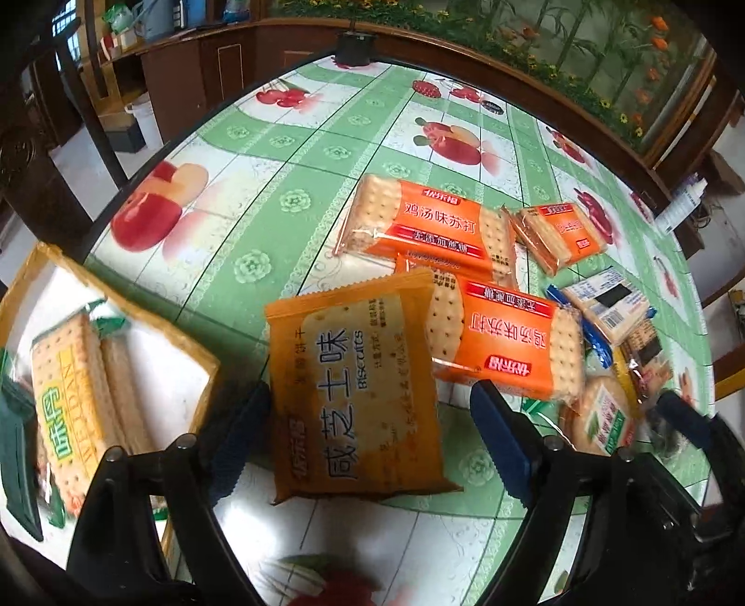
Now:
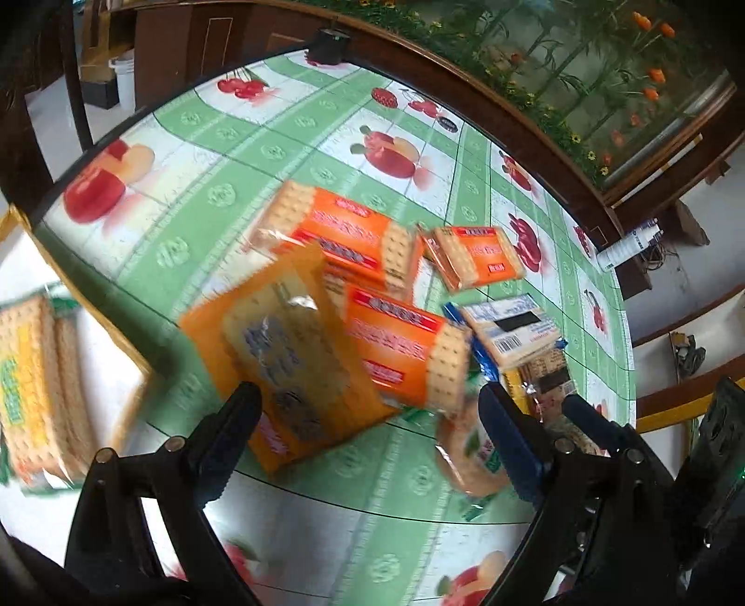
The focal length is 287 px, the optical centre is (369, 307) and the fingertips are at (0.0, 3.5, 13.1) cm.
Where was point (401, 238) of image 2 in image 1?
[495, 223]
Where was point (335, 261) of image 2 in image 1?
[440, 253]
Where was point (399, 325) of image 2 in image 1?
[516, 313]
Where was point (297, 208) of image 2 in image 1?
[386, 203]
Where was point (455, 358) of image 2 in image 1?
[571, 342]
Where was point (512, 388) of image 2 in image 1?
[616, 365]
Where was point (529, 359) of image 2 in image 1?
[629, 333]
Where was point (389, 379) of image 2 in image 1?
[516, 372]
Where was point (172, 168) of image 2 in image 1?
[231, 182]
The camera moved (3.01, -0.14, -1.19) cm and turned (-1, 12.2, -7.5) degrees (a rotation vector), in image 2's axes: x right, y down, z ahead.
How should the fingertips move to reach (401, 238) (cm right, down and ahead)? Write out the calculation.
In image 1: (495, 223)
Lens distortion: too large to triangulate
Depth ~ 19.8 cm
Right of the camera ~ 2.3 cm
Down from the camera ~ -4.9 cm
From the fingertips = (right, down, depth) - fingertips = (2.3, -4.9, 19.8) - (0.0, 3.5, 13.1) = (2.3, -8.4, 6.7) cm
Would the fingertips close on that exact spot? no
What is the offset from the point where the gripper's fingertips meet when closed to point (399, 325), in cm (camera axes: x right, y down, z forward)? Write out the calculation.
In image 1: (516, 313)
Lens distortion: too large to triangulate
Depth ~ 16.4 cm
Right of the camera = (x - centre x) * depth / focal length = (399 - 369) * 16.4 / 287 = 1.7 cm
Down from the camera = (y - centre y) * depth / focal length = (325 - 307) * 16.4 / 287 = 1.0 cm
From the fingertips = (right, down, depth) - fingertips = (1.7, 1.0, 16.4) - (0.0, 3.5, 13.1) = (1.7, -2.5, 3.3) cm
Would the fingertips close on that exact spot? no
